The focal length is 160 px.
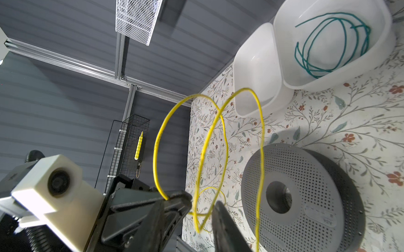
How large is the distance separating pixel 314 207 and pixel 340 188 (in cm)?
4.6

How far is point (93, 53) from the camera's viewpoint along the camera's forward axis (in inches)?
27.58

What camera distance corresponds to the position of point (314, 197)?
0.272 m

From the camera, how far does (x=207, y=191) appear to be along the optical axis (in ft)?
2.127

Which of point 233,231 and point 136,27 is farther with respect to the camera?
point 136,27

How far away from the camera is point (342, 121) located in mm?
316

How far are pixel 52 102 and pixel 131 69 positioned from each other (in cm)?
39.5

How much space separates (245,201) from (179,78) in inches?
26.81

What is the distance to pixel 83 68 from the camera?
758mm

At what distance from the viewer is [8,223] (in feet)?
0.441

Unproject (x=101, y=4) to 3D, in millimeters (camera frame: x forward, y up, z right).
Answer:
(498, 397, -351)

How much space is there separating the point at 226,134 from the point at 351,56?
1.252 feet

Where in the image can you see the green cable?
(322, 46)

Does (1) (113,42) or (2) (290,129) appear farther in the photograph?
(1) (113,42)

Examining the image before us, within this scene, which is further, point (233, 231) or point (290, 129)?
point (290, 129)

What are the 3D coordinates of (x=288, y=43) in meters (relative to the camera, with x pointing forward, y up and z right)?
(0.410, 0.197, 0.216)

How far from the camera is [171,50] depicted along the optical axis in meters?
0.684

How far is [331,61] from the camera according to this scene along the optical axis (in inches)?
13.69
